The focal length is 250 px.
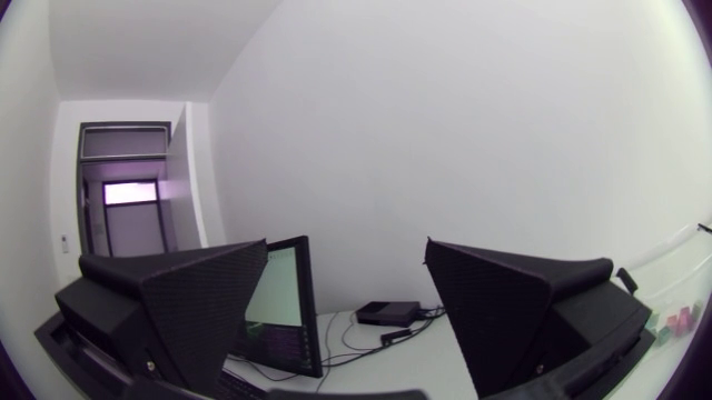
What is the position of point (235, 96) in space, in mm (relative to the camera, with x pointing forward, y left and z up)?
(1843, 902, 697)

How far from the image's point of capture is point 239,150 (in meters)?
1.801

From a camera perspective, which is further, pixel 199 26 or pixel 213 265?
pixel 199 26

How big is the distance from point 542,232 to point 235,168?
1.981 m

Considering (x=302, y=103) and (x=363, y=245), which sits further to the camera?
(x=302, y=103)

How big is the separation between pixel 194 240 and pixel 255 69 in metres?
1.244

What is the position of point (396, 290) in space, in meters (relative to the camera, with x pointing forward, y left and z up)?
(0.967, -0.213, -0.456)

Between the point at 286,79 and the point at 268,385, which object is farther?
the point at 286,79

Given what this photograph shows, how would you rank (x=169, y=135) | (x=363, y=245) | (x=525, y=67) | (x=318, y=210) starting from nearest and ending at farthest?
(x=525, y=67), (x=363, y=245), (x=318, y=210), (x=169, y=135)

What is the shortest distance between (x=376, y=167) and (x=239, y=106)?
1.342 m

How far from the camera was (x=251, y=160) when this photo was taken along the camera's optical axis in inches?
65.72

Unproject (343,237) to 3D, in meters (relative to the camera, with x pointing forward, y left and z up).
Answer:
(1.146, 0.011, -0.259)

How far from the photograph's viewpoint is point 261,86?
1.561 m

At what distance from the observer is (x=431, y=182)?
2.800 ft

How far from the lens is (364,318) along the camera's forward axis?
35.31 inches

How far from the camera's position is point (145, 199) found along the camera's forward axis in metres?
2.781

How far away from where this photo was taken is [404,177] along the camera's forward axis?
0.924m

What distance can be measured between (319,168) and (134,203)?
10.659ft

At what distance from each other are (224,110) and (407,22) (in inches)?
69.30

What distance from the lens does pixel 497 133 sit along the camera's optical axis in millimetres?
681

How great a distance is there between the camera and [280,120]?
4.644 ft

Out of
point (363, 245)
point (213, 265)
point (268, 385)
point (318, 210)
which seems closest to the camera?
point (213, 265)

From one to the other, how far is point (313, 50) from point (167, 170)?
5.507ft
